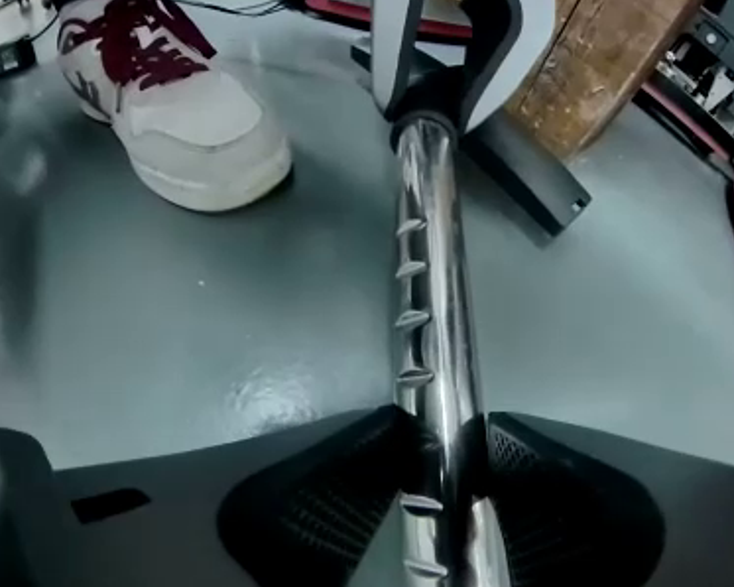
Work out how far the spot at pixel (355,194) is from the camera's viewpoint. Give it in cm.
20.9cm
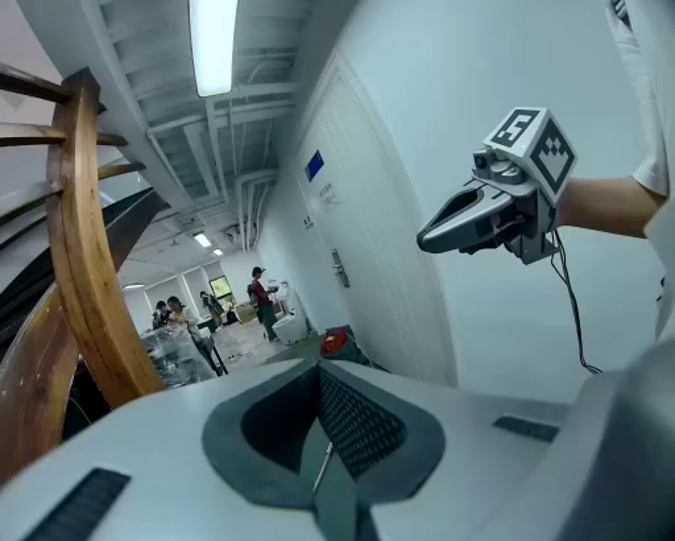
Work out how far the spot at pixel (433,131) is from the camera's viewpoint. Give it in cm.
61.5cm
